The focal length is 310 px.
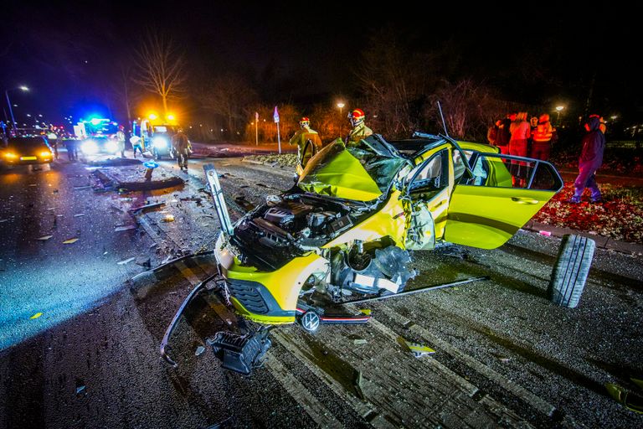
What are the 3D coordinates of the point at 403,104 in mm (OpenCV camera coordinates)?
(4560, -6088, 17156)

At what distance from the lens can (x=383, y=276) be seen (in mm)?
3121

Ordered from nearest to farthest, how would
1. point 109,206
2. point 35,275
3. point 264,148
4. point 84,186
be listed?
point 35,275, point 109,206, point 84,186, point 264,148

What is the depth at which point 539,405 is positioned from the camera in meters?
2.18

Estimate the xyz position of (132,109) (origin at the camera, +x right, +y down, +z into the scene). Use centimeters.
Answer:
(-2501, -1392, 4109)

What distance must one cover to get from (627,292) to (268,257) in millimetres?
4090

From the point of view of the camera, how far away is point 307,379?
7.91 feet

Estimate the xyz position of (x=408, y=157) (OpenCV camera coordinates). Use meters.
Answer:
(1.06, -0.69, 3.79)

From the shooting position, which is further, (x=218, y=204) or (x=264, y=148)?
(x=264, y=148)

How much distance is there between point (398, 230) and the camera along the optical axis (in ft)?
11.2

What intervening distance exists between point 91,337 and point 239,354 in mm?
1642

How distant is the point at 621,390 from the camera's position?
2281mm

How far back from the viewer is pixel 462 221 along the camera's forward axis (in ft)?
13.3

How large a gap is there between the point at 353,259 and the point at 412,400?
4.08 feet

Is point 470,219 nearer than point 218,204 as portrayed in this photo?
No

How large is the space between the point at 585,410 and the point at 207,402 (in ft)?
8.66

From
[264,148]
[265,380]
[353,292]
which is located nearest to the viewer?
[265,380]

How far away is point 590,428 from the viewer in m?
2.02

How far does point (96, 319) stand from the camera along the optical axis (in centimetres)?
320

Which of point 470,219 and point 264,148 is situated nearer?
point 470,219

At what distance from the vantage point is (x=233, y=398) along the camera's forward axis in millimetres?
2258

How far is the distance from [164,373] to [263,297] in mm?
1004

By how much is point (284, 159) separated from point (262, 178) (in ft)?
12.6
